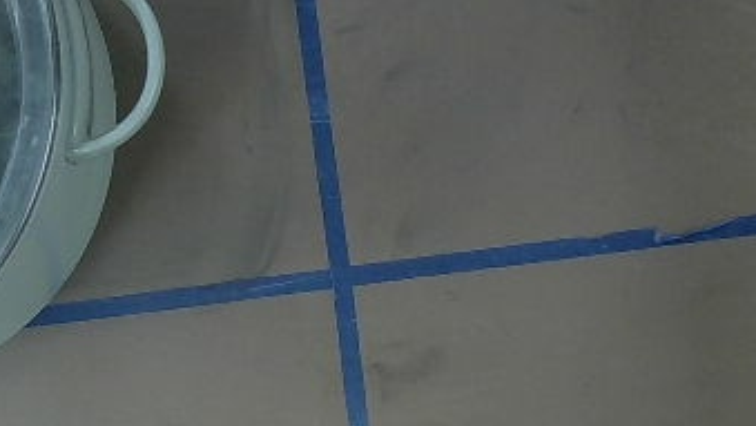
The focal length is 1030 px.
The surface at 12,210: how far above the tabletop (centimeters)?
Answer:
13cm
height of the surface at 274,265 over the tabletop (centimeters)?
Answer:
0cm
